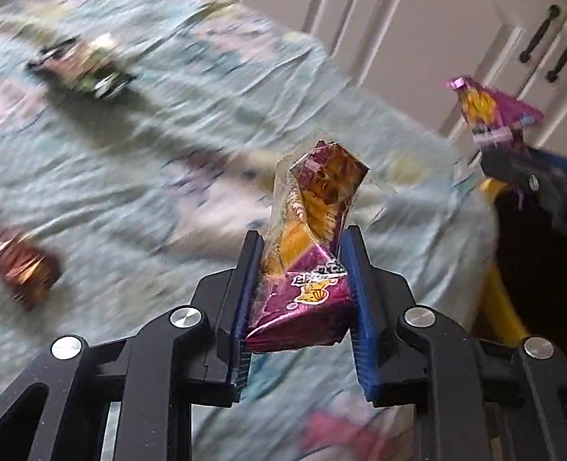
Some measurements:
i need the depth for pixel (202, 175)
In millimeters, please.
Approximately 217 millimeters
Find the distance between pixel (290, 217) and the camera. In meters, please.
Approximately 0.117 meters
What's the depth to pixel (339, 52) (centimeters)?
Approximately 80.7 centimeters
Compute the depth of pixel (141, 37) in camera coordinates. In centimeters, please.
Approximately 27.1 centimeters
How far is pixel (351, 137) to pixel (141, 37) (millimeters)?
Approximately 184 millimeters
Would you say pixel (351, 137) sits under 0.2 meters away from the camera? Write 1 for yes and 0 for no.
0
